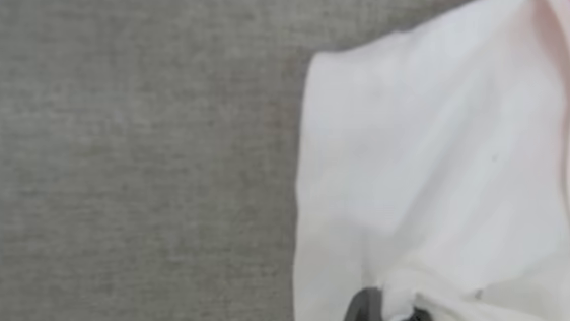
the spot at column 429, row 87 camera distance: 11 cm.
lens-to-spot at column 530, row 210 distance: 11 cm.
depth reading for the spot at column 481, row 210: 11 cm.
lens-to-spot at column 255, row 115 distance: 11 cm.
